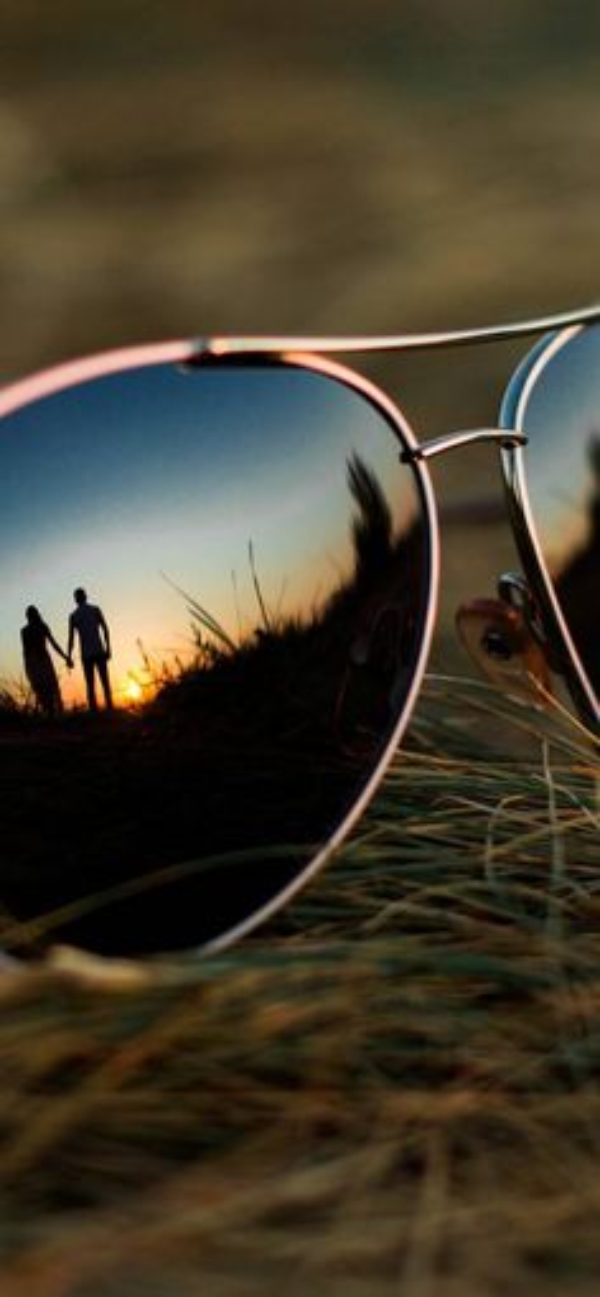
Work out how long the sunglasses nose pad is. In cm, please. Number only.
1.5
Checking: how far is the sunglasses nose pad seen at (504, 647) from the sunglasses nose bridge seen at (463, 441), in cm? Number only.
2.9
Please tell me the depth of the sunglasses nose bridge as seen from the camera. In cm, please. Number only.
34.8
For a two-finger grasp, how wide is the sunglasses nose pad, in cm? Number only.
0.8
